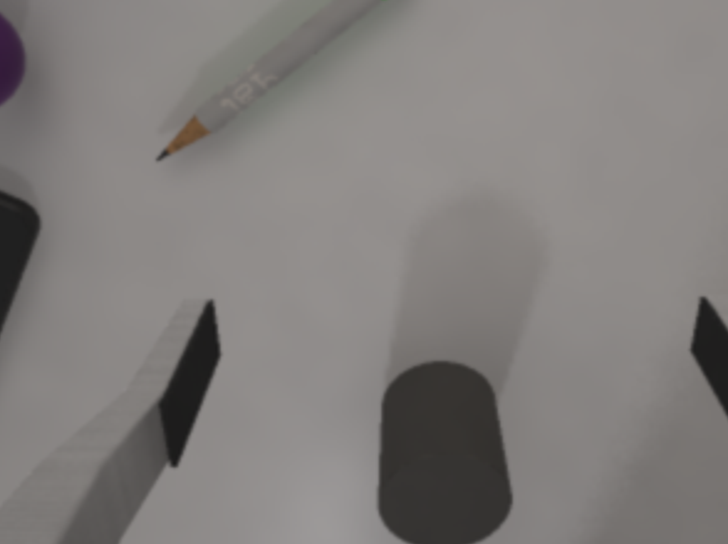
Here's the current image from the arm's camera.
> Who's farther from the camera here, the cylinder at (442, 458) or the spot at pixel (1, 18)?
The cylinder at (442, 458).
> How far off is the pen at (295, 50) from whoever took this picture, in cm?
23.5 cm.
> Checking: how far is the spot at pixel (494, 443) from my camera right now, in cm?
28.8 cm.
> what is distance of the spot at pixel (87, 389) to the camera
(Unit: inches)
13.2 in.
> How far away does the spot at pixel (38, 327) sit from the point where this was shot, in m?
0.318 m.
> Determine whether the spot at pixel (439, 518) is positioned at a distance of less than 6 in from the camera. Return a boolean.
False
